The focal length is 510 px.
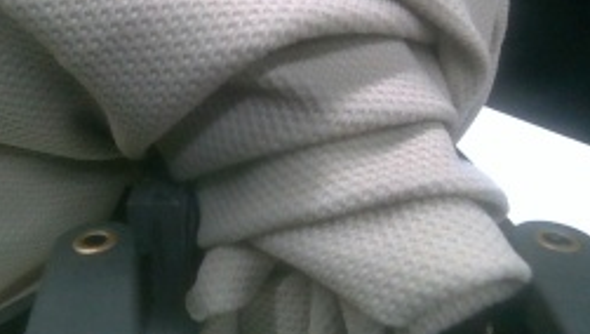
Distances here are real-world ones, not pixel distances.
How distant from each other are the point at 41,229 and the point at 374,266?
55mm

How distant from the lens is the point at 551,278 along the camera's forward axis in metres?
0.070

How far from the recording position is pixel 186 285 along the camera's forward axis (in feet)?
0.264

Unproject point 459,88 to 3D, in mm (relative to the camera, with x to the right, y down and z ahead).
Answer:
(26, -13, 84)

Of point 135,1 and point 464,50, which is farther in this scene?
point 464,50

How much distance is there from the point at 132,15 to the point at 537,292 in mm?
61

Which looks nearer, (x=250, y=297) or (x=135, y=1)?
(x=135, y=1)

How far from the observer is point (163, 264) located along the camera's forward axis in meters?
0.079

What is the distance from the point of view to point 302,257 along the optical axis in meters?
0.072

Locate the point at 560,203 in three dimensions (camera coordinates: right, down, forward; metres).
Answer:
(0.246, 0.033, 0.503)

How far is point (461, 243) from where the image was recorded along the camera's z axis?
0.223ft

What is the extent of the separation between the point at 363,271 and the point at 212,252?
0.080 feet

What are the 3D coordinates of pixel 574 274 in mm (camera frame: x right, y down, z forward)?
(36, 14, 71)

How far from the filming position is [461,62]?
82 mm

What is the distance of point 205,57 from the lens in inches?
2.45

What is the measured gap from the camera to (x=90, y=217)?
86 mm

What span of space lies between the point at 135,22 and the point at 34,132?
0.087 ft

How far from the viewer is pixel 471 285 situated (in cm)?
6.6

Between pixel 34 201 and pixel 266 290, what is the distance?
41 mm
